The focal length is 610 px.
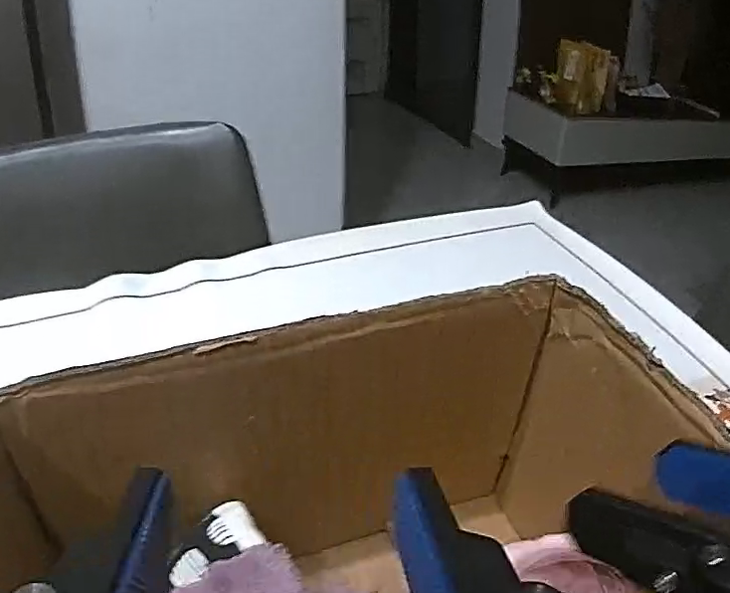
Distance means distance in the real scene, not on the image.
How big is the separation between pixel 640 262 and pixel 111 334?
204.5 cm

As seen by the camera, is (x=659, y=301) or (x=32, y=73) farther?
(x=32, y=73)

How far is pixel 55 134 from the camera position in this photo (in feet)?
3.761

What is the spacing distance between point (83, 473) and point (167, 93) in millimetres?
1154

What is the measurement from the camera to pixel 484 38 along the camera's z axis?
8.380 ft

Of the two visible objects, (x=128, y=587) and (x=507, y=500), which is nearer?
(x=128, y=587)

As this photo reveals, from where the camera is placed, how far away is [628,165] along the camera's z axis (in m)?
2.553

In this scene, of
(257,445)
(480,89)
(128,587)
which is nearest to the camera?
(128,587)

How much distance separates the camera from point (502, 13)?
2387 mm

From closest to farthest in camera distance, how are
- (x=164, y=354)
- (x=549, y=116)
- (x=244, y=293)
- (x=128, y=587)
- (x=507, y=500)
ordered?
(x=128, y=587) → (x=164, y=354) → (x=507, y=500) → (x=244, y=293) → (x=549, y=116)

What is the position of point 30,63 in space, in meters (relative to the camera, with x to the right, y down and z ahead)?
(-0.702, -0.518, 1.108)

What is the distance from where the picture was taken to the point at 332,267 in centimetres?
53.2

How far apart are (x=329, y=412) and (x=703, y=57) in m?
3.030

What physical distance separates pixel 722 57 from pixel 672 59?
428mm

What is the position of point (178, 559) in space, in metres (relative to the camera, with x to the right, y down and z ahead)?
(-0.070, 0.101, 0.212)

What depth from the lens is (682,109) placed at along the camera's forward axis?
243.8 cm

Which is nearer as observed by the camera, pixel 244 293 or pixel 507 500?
pixel 507 500

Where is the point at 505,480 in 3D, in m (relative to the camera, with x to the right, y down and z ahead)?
(0.077, 0.096, 0.312)

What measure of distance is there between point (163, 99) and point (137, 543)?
49.63 inches

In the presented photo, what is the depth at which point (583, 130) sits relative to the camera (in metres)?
2.181

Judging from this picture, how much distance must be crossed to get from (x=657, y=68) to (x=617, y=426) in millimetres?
2778

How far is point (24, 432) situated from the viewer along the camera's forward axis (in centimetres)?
18.2

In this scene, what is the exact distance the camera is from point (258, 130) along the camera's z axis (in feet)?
4.373
